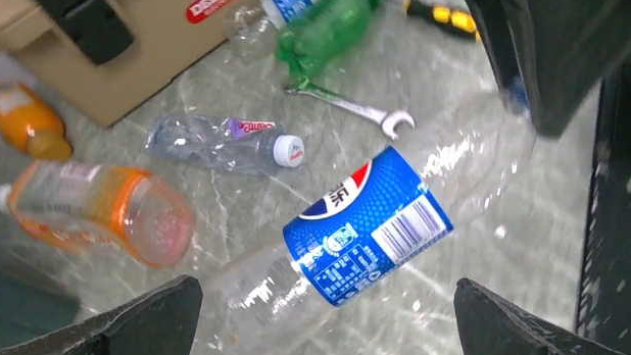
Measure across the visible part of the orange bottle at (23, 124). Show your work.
True size ~ 6.2 cm
Edges: (7, 141), (45, 103)
Apparent size = sqrt((45 - 7)**2 + (141 - 103)**2) = 54 px
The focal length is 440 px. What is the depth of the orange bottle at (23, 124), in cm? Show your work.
Depth = focal length * true size / apparent size = 440 * 6.2 / 54 = 50.5 cm
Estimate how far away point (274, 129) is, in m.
0.462
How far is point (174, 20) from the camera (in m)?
0.490
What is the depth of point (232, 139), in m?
0.482
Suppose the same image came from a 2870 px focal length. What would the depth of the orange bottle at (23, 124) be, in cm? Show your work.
Depth = focal length * true size / apparent size = 2870 * 6.2 / 54 = 329.5 cm
